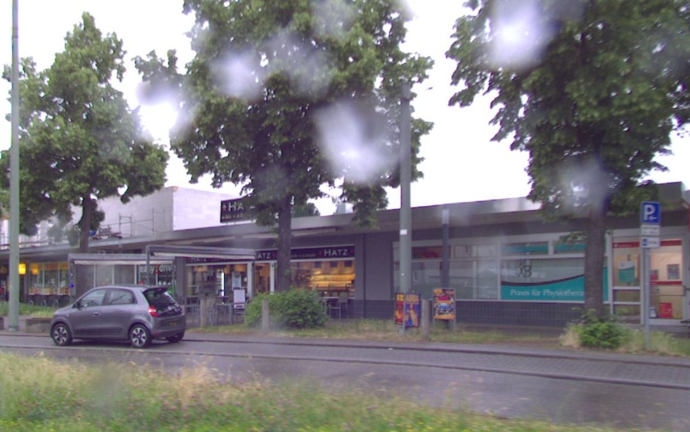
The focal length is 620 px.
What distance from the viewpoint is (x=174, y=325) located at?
49.4 ft

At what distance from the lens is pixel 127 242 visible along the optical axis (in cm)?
3085

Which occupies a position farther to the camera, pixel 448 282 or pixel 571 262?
pixel 571 262

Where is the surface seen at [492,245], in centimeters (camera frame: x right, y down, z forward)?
(487, 101, 2151)

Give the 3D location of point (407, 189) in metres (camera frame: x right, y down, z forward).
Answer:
(1.60, -0.65, 16.60)

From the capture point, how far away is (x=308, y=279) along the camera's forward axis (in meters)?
32.8

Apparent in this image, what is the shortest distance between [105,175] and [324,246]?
9.20m

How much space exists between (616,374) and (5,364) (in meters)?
9.16

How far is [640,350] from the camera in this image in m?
12.8

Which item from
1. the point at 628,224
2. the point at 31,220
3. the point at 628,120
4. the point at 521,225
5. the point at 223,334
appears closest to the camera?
the point at 628,120

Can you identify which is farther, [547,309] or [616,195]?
[547,309]

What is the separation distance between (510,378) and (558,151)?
16.6 feet

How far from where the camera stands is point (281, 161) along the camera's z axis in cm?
1815

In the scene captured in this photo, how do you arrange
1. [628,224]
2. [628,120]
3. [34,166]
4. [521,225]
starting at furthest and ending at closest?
1. [34,166]
2. [521,225]
3. [628,224]
4. [628,120]

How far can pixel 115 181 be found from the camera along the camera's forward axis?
2370cm

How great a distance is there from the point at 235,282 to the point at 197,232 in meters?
2.85

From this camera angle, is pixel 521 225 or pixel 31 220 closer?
pixel 521 225

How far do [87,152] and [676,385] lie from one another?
2147cm

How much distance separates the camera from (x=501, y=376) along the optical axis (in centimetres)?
1017

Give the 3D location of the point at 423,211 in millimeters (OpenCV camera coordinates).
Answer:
(2555, -136, 21059)

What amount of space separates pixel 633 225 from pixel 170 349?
13515 mm

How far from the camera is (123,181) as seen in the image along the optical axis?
24.2 m

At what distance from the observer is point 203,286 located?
31.1m
